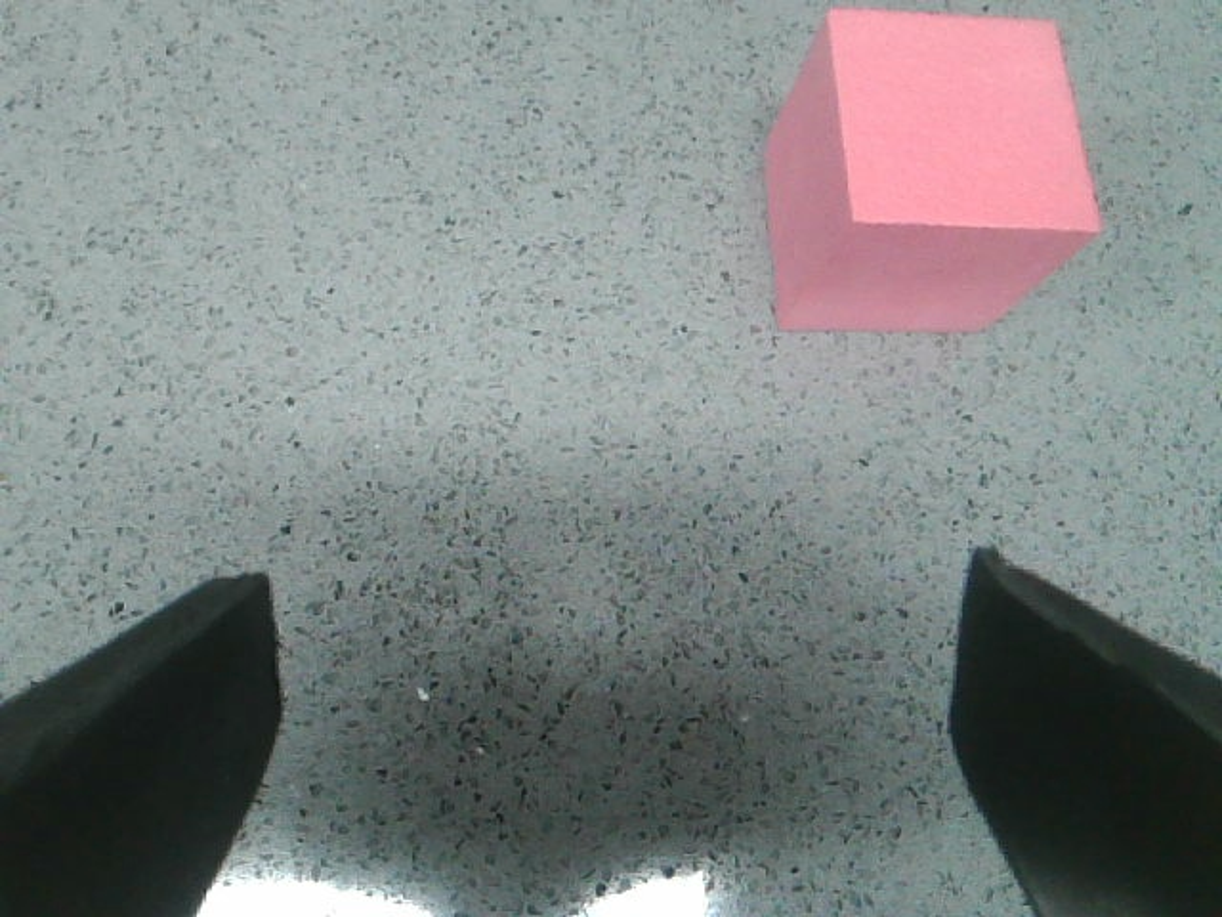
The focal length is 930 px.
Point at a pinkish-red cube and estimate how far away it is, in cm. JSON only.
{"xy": [930, 190], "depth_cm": 21.4}
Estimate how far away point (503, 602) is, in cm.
22.8
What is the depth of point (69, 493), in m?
0.226
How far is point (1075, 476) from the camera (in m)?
0.257
